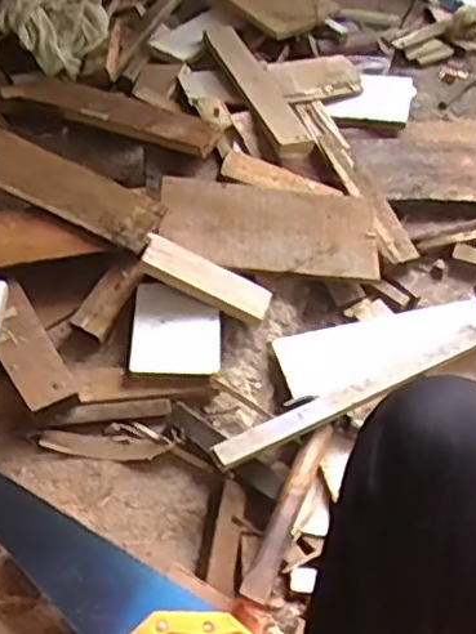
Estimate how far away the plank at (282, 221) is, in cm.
98.3
